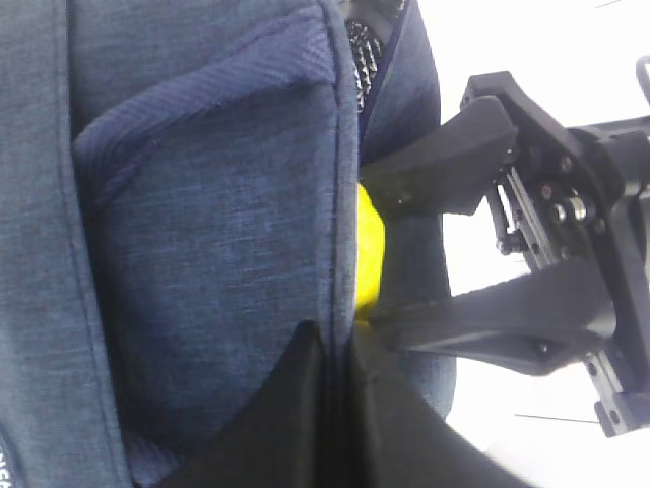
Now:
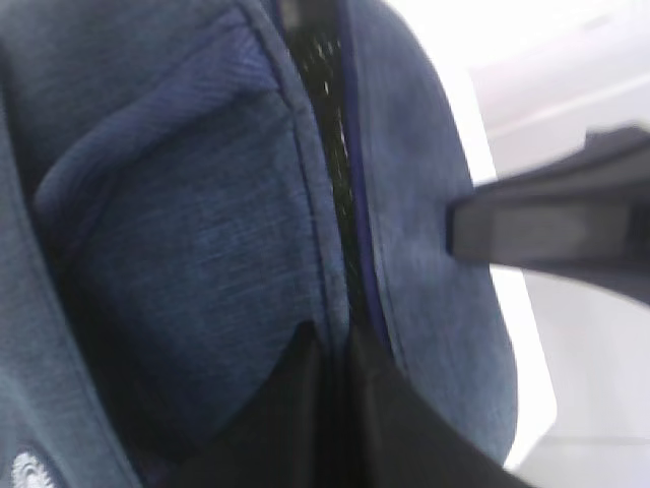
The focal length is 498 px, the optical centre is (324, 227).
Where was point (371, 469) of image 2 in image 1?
on the gripper
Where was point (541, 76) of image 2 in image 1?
[553, 61]
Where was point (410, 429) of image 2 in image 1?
on the gripper
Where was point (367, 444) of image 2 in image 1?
on the gripper
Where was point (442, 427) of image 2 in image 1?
on the gripper
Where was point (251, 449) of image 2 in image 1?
on the gripper
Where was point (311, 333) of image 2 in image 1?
on the gripper
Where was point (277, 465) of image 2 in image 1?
on the gripper
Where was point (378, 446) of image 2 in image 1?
on the gripper
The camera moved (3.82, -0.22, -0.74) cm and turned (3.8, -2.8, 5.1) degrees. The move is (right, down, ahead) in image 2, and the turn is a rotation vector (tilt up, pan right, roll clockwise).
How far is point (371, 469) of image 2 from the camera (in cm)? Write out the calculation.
In image 1: it moves with the camera, so can't triangulate
Estimated depth ~ 6.6 cm
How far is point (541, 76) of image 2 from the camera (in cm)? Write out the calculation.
In image 1: (553, 61)
Lens distortion: small
Without the rotation = (553, 61) rotated by (-3.8, 2.8, -5.1) degrees = (563, 73)
Parallax in x = 563 - 541 = 22 px
Pixels from centre = 563 - 324 = 239 px
Depth = (focal length * move right - pixels from centre * move ahead) / parallax = (498 * 3.82 - 239 * (-0.74)) / 22 = (1902.36 - (-176.86)) / 22 = 2079.22 / 22 = 94.5 cm
